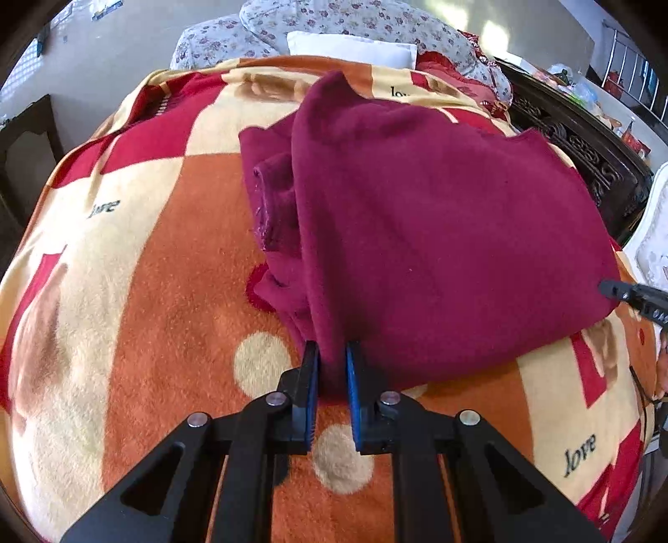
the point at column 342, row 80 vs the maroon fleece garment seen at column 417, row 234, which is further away The point at column 342, row 80.
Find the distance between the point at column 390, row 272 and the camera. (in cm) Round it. 14 cm.
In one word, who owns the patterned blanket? Unknown
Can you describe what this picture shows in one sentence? A black two-fingered gripper reaches toward a folded maroon cloth lying on a bed covered with a colourful patterned blanket, with pillows at the far end.
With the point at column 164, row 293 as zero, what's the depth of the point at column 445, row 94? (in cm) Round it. 25 cm.
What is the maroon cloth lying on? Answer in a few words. On the patterned blanket
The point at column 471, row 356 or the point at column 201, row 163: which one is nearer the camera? The point at column 471, row 356.
